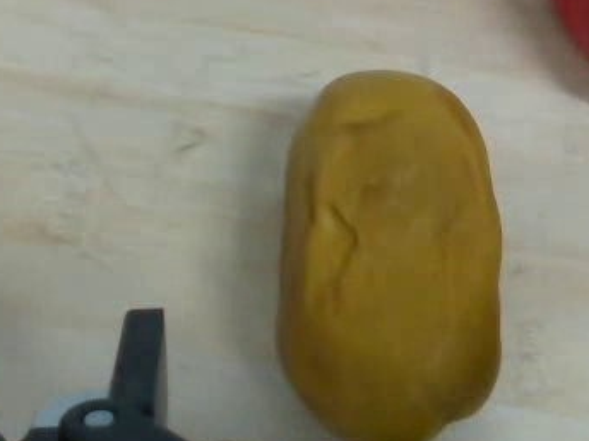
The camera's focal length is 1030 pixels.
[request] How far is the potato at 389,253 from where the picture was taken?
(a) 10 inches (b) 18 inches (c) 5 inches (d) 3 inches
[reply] a
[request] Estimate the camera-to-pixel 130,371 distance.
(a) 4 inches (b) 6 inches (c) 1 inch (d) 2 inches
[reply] b
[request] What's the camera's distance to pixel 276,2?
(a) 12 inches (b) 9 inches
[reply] a
